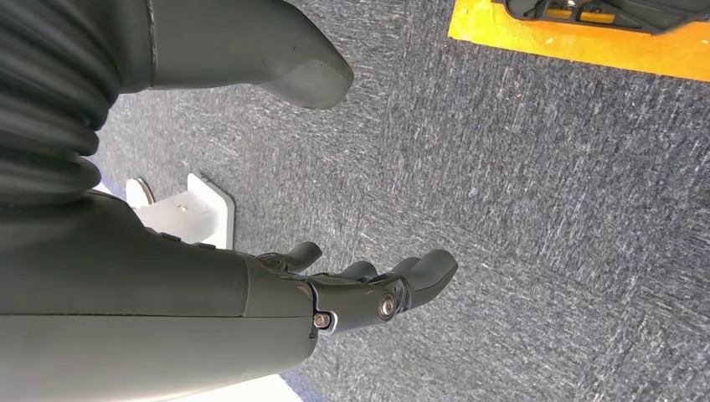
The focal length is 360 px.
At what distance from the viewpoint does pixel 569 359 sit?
623 mm

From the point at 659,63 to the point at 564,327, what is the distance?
424mm

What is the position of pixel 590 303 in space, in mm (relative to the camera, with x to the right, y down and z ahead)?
(386, 159, 581)

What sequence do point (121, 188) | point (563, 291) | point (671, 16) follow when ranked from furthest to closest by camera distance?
point (121, 188)
point (563, 291)
point (671, 16)

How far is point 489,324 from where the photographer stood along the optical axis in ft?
2.33

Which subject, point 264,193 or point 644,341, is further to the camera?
point 264,193

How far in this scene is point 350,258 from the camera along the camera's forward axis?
0.93 metres

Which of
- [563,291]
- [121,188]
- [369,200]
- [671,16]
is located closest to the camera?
[671,16]

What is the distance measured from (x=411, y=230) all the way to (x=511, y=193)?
0.23m

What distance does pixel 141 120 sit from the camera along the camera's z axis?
166.6 cm

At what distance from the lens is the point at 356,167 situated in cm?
85.1

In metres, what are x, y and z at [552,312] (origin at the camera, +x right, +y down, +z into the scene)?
(0.347, 0.187, 0.626)

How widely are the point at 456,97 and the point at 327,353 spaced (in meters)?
0.83

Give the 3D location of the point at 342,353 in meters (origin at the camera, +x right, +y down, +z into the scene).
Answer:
(-0.034, 0.430, 1.051)

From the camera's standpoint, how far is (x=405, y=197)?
2.543ft

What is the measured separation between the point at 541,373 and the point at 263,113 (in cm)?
91.9

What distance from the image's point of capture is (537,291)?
634 mm

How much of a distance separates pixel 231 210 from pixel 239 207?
0.149ft

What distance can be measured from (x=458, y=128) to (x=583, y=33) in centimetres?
23.0

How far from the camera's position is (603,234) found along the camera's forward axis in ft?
1.79

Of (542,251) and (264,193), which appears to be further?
(264,193)

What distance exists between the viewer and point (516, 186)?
616mm
